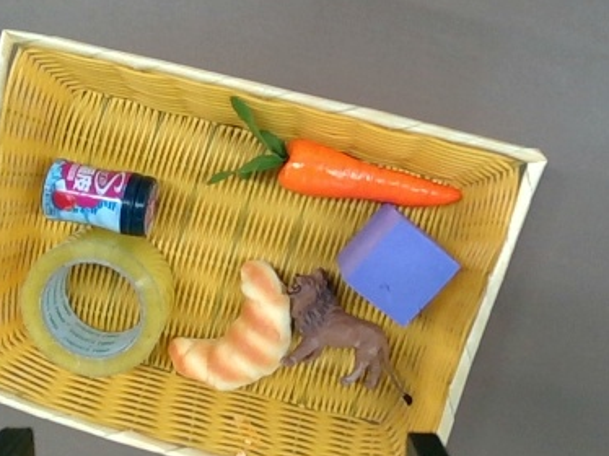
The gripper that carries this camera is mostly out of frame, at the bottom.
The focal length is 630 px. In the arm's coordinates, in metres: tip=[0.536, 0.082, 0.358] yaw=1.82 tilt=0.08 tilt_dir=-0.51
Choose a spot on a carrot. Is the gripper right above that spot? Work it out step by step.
Carrot: at (313, 170)
Spot straight below the gripper: (272, 217)
Error right in the picture ≈ 0.032 m
Error up in the picture ≈ 0.040 m
Picture right, in the arm's axes = (cos(yaw), sin(yaw)) = (cos(1.82), sin(1.82)) = (-0.247, 0.969)
Picture up, in the arm's axes = (-sin(yaw), cos(yaw)) = (-0.969, -0.247)
Move = error right · picture right + error up · picture up = 0.032 · (-0.247, 0.969) + 0.040 · (-0.969, -0.247) = (-0.047, 0.021) m
New position = tip + move = (0.536, 0.082) + (-0.047, 0.021) = (0.489, 0.103) m
Distance to move = √((-0.047)² + 0.021²) = 0.051 m
Lined up (within 0.02 m)? 0.051 ≥ 0.02, so no
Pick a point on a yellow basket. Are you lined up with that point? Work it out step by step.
Yellow basket: at (80, 101)
Spot straight below the gripper: (272, 217)
Error right in the picture ≈ -0.150 m
Error up in the picture ≈ 0.094 m
Picture right, in the arm's axes = (cos(yaw), sin(yaw)) = (cos(1.82), sin(1.82)) = (-0.247, 0.969)
Picture up, in the arm's axes = (-sin(yaw), cos(yaw)) = (-0.969, -0.247)
Move = error right · picture right + error up · picture up = -0.150 · (-0.247, 0.969) + 0.094 · (-0.969, -0.247) = (-0.054, -0.169) m
New position = tip + move = (0.536, 0.082) + (-0.054, -0.169) = (0.482, -0.087) m
Distance to move = √((-0.054)² + (-0.169)²) = 0.177 m
Lined up (within 0.02 m)? 0.177 ≥ 0.02, so no
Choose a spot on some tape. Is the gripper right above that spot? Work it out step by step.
Tape: at (88, 352)
Spot straight below the gripper: (272, 217)
Error right in the picture ≈ -0.147 m
Error up in the picture ≈ -0.104 m
Picture right, in the arm's axes = (cos(yaw), sin(yaw)) = (cos(1.82), sin(1.82)) = (-0.247, 0.969)
Picture up, in the arm's axes = (-sin(yaw), cos(yaw)) = (-0.969, -0.247)
Move = error right · picture right + error up · picture up = -0.147 · (-0.247, 0.969) + (-0.104) · (-0.969, -0.247) = (0.137, -0.117) m
New position = tip + move = (0.536, 0.082) + (0.137, -0.117) = (0.673, -0.035) m
Distance to move = √(0.137² + (-0.117)²) = 0.180 m
Lined up (within 0.02 m)? 0.180 ≥ 0.02, so no
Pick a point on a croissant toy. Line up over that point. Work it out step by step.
Croissant toy: at (233, 360)
Spot straight below the gripper: (272, 217)
Error right in the picture ≈ -0.031 m
Error up in the picture ≈ -0.110 m
Picture right, in the arm's axes = (cos(yaw), sin(yaw)) = (cos(1.82), sin(1.82)) = (-0.247, 0.969)
Picture up, in the arm's axes = (-sin(yaw), cos(yaw)) = (-0.969, -0.247)
Move = error right · picture right + error up · picture up = -0.031 · (-0.247, 0.969) + (-0.110) · (-0.969, -0.247) = (0.114, -0.003) m
New position = tip + move = (0.536, 0.082) + (0.114, -0.003) = (0.650, 0.079) m
Distance to move = √(0.114² + (-0.003)²) = 0.114 m
Lined up to begin with (within 0.02 m)? 0.114 ≥ 0.02, so no
